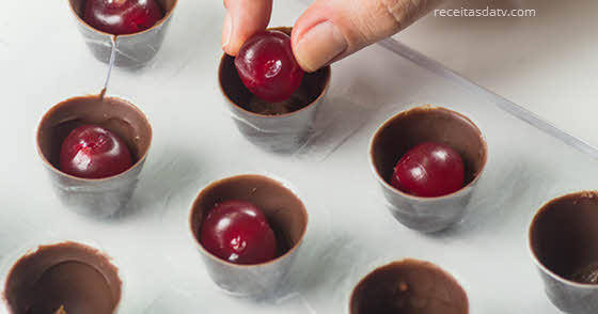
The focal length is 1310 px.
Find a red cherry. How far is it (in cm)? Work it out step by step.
Pixel: (238, 233)
Endpoints: (204, 219), (276, 250)
Span in pixels = sqrt((276 - 204)^2 + (250 - 219)^2) = 78 px
Physical span ≈ 2.1 cm
Distance from the camera = focal length * physical span / span in pixels = 1310 * 2.1 / 78 = 35.3 cm
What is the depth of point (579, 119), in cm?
40.5
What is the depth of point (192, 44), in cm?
41.4
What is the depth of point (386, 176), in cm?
37.5
